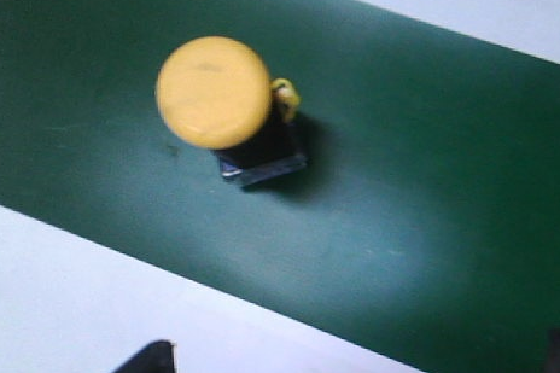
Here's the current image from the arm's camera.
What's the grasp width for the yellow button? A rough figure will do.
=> 4 cm
